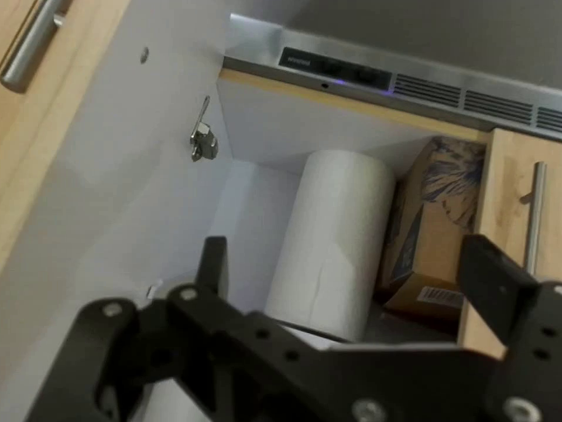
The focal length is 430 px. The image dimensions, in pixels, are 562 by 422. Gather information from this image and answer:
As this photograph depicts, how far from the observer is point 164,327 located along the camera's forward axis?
0.360ft

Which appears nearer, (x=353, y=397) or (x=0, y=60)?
(x=353, y=397)

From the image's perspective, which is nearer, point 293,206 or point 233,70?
point 233,70

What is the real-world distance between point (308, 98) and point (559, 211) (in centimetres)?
32.9

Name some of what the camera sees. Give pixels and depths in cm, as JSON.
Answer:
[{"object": "brown box", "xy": [432, 234], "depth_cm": 54.4}, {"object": "white paper roll", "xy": [336, 239], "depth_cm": 66.3}]

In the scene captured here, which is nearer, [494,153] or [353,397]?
[353,397]

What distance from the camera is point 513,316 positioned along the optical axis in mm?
130

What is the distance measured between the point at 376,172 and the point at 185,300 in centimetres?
60.7

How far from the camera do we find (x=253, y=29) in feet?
1.91

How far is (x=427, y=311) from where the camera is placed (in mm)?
648

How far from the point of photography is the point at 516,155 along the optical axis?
54.4 centimetres

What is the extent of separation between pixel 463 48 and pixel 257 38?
10.41 inches

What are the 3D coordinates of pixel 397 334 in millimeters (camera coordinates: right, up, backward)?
(188, -201, -705)

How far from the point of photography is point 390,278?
61.7 centimetres

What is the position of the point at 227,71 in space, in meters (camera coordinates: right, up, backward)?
(-0.072, 0.185, -0.569)

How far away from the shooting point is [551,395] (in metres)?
0.07

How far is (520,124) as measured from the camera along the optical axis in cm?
55.5

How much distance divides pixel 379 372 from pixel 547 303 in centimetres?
5.6
